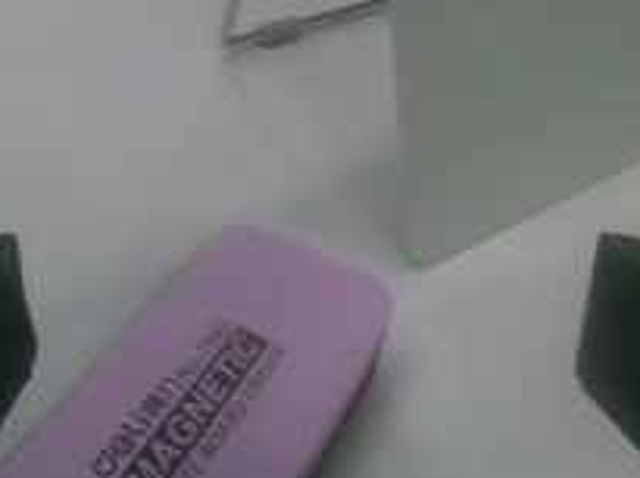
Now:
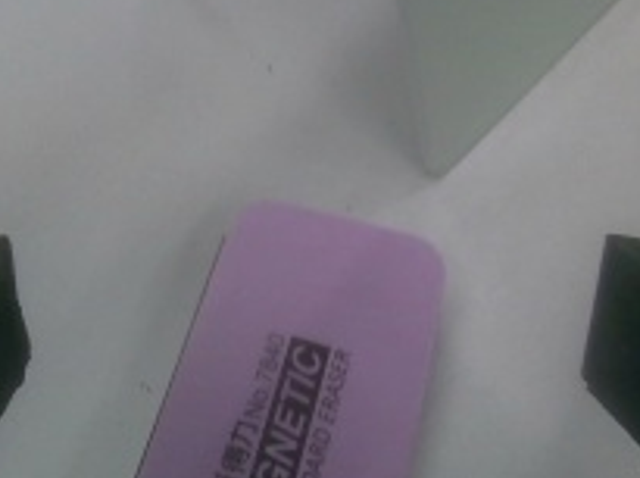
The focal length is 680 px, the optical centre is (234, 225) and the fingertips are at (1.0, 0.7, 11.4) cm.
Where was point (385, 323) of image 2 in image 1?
[326, 334]
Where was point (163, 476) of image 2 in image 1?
[84, 403]
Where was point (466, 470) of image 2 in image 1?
out of view
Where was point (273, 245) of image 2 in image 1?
[243, 255]
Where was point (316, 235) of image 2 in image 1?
[284, 256]
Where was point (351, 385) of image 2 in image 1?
[279, 375]
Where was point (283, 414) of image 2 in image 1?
[209, 382]
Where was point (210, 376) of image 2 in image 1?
[154, 342]
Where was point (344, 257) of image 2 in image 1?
[304, 278]
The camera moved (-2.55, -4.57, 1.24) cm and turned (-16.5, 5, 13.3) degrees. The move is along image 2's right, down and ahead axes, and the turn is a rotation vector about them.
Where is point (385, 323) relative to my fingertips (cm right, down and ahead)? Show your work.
In image 1: (326, 334)
Lens distortion: small
Corrected for the turn = (326, 334) rotated by (16.5, -5, -13.3) degrees = (266, 121)
Parallax in y = 121 - 323 = -202 px
Pixels from centre = 121 - 225 = -104 px
Depth = (focal length × move down - pixels from centre × move ahead) / parallax = (680 × (-4.57) - (-104) × 1.24) / (-202) = (-3107.6 - (-128.96)) / (-202) = -2978.64 / (-202) = 14.7 cm
Right of the camera = (x - centre x) × depth / focal length = (385 - 234) × 14.7 / 680 = 3.3 cm
Down from the camera = (y - centre y) × depth / focal length = (323 - 225) × 14.7 / 680 = 2.1 cm
From the fingertips = (right, down, depth) - fingertips = (3.3, 2.1, 14.7) - (1.0, 0.7, 11.4) = (2.3, 1.4, 3.3) cm
Between the fingers? no
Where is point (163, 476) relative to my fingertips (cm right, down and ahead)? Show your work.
In image 1: (84, 403)
Lens distortion: small
Corrected for the turn = (84, 403) rotated by (16.5, -5, -13.3) degrees = (50, 242)
Parallax in y = 242 - 476 = -234 px
Pixels from centre = 242 - 225 = 17 px
Depth = (focal length × move down - pixels from centre × move ahead) / parallax = (680 × (-4.57) - 17 × 1.24) / (-234) = (-3107.6 - 21.08) / (-234) = -3128.68 / (-234) = 13.4 cm
Right of the camera = (x - centre x) × depth / focal length = (163 - 234) × 13.4 / 680 = -1.4 cm
Down from the camera = (y - centre y) × depth / focal length = (476 - 225) × 13.4 / 680 = 4.9 cm
From the fingertips = (right, down, depth) - fingertips = (-1.4, 4.9, 13.4) - (1.0, 0.7, 11.4) = (-2.4, 4.2, 2.0) cm
Between the fingers? no
